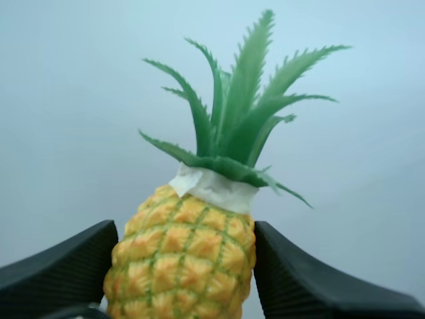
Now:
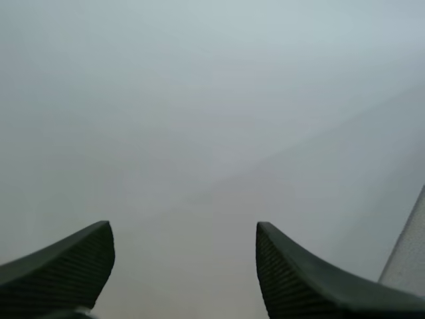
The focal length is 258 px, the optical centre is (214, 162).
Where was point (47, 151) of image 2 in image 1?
[82, 188]
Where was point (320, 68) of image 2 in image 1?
[385, 100]
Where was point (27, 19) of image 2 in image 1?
[77, 58]
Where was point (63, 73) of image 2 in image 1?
[105, 109]
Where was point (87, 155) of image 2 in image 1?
[121, 194]
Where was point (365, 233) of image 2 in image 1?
out of view
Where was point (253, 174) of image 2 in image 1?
[305, 221]
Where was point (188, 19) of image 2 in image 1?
[236, 52]
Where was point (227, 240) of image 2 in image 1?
hidden
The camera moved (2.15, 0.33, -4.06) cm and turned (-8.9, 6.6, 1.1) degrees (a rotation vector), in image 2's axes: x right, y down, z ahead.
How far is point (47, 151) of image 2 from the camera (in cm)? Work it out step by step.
Same point in image 1: (82, 188)
Lens distortion: small
With the camera's turn undone = (82, 188) rotated by (8.9, -6.6, -1.1) degrees = (43, 151)
Parallax in x = 43 − 47 = -4 px, too small to triangulate
Depth by eye ≈ 37.1 cm
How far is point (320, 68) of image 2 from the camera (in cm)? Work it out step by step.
Same point in image 1: (385, 100)
Lens distortion: small
With the camera's turn undone = (385, 100) rotated by (8.9, -6.6, -1.1) degrees = (351, 58)
Parallax in x = 351 − 320 = 31 px
Pixels from centre = 351 − 214 = 137 px
Depth = (focal length × move right − pixels from centre × move ahead) ÷ parallax = (258 × 2.15 − 137 × (-4.06)) ÷ 31 = (554.7 − (-556.22)) ÷ 31 = 1110.92 ÷ 31 = 35.8 cm
